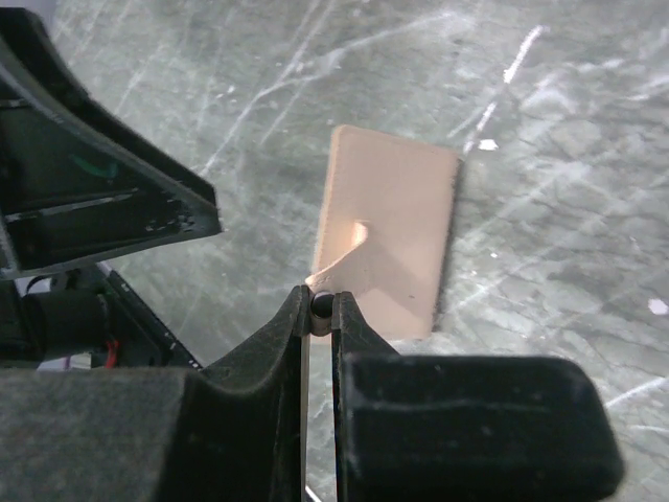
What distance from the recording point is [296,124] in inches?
11.43

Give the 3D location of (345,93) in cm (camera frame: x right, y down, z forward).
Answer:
(0.2, -10.1, 26.9)

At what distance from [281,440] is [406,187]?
147mm

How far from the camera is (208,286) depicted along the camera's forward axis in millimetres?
339

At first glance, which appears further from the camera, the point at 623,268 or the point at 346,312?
the point at 623,268

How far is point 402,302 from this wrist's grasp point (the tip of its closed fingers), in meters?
0.08

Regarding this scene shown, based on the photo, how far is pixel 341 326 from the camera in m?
0.10

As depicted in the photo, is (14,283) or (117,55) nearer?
(14,283)

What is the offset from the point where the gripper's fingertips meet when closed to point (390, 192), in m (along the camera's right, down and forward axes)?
(0.026, -0.043, 0.048)

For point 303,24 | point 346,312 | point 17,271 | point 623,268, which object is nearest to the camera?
point 346,312

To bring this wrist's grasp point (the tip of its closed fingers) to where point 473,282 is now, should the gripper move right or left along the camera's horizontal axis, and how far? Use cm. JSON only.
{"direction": "right", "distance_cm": 7.6}

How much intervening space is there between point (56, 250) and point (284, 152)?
166 millimetres

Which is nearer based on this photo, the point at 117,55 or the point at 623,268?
the point at 623,268

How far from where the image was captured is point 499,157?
22.1 cm

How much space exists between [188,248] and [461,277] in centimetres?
23.2

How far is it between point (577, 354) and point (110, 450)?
222 millimetres

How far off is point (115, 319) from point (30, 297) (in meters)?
0.07

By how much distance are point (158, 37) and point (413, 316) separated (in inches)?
13.34

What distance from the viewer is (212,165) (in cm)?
33.5

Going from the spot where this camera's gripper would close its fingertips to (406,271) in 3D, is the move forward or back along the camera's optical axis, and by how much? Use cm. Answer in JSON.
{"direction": "forward", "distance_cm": 6.5}

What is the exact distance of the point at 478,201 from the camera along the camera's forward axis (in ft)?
0.74

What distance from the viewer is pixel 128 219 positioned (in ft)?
0.57

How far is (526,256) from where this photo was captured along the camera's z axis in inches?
8.45

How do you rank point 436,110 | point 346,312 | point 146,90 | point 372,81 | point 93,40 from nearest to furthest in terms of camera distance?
1. point 346,312
2. point 436,110
3. point 372,81
4. point 146,90
5. point 93,40

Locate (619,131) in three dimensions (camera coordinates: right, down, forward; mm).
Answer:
(132, -55, 193)

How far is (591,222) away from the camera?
7.85 inches

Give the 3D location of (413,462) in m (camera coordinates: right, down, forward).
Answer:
(0.005, 0.015, 0.029)
